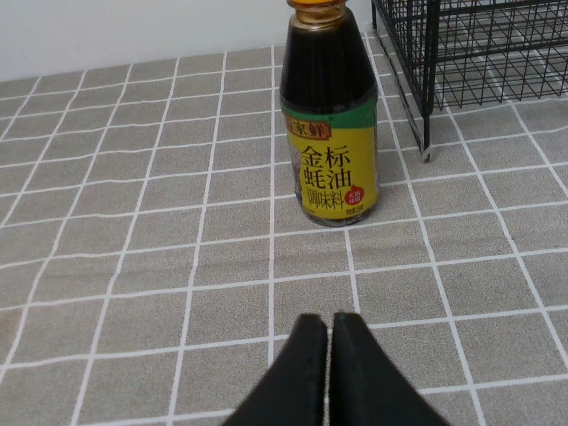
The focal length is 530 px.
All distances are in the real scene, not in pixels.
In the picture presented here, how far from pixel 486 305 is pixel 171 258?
19.8 cm

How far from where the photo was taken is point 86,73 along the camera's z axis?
57.6 cm

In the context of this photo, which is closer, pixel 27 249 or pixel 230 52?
pixel 27 249

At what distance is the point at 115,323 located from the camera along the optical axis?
1.052 ft

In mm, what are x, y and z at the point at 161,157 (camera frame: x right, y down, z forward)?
(-99, -46, 445)

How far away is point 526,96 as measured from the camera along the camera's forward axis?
439mm

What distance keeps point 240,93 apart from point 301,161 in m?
0.199

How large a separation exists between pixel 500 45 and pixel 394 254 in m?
0.261

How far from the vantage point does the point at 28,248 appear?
0.382m

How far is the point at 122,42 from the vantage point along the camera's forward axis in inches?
22.32

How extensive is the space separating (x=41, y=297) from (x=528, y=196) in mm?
322

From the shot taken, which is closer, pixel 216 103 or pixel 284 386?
pixel 284 386

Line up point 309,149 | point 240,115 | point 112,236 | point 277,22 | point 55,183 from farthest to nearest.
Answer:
1. point 277,22
2. point 240,115
3. point 55,183
4. point 112,236
5. point 309,149

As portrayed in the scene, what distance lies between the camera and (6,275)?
36.4 cm

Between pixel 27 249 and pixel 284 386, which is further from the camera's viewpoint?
pixel 27 249

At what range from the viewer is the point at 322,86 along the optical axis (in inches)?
11.52

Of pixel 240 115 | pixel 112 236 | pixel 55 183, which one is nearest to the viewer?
pixel 112 236

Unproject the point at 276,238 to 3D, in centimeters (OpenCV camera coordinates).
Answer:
(-0.5, 1.7, 35.6)

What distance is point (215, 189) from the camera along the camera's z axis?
404mm

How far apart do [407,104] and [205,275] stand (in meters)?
0.229

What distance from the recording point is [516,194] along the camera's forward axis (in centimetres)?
35.4

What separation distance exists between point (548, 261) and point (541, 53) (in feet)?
0.872

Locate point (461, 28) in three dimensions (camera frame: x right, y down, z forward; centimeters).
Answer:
(18.2, -18.9, 54.1)
